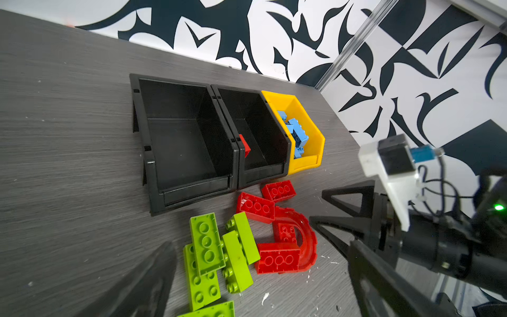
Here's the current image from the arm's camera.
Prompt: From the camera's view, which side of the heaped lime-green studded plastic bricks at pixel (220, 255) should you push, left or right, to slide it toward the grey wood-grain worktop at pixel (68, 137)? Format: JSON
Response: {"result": "right"}

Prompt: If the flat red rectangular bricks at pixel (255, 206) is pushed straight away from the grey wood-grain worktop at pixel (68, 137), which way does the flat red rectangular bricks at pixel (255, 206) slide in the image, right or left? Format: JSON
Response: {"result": "right"}

